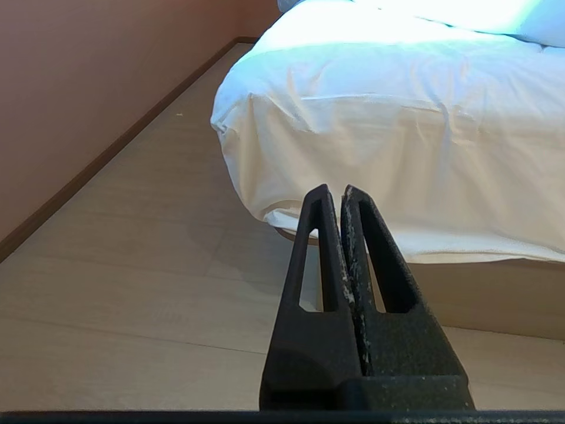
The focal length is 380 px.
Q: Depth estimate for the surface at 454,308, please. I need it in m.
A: 0.809 m
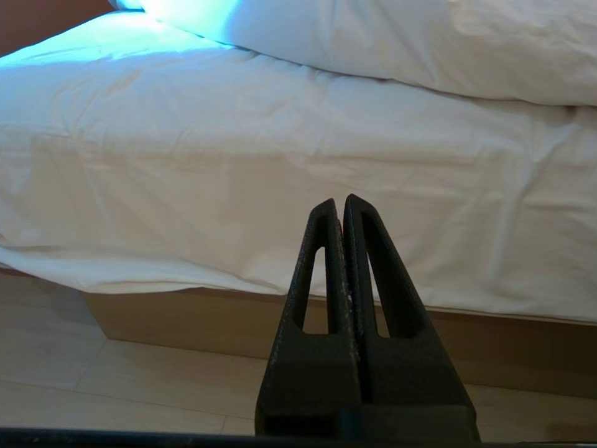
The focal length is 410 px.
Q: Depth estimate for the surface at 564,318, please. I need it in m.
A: 0.523 m
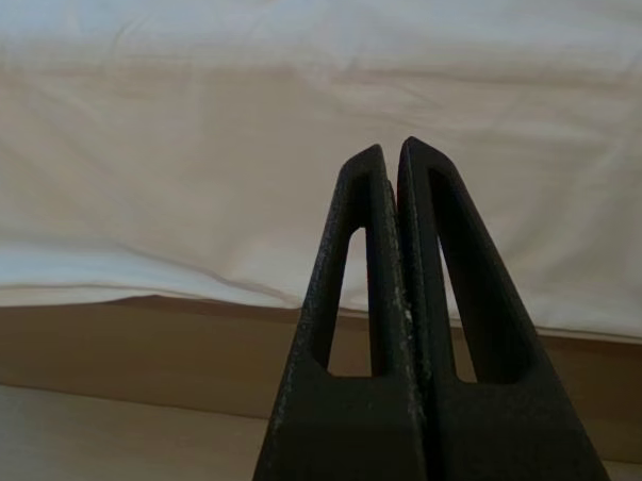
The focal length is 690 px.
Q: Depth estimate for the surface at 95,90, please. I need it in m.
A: 0.530 m
